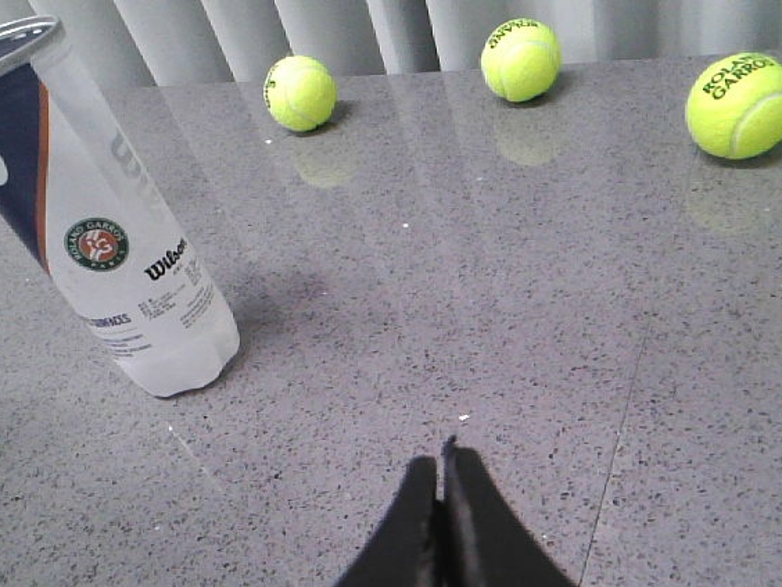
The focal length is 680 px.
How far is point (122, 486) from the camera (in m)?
0.38
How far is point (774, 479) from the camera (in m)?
0.30
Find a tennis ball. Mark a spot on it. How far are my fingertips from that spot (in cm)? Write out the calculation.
Where the fingertips would meet: pixel (450, 504), depth ≈ 11.7 cm
Tennis ball: pixel (743, 97), depth ≈ 43.7 cm
Forward = object depth - fingertip depth = 43.7 - 11.7 = 32.0 cm
Right of the fingertips ≈ 19.5 cm
Down from the fingertips ≈ -17.1 cm
Straight-line distance = sqrt(forward^2 + right^2 + down^2) = sqrt(32.0^2 + 19.5^2 + (-17.1)^2) = 41.2 cm
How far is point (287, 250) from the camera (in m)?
0.53
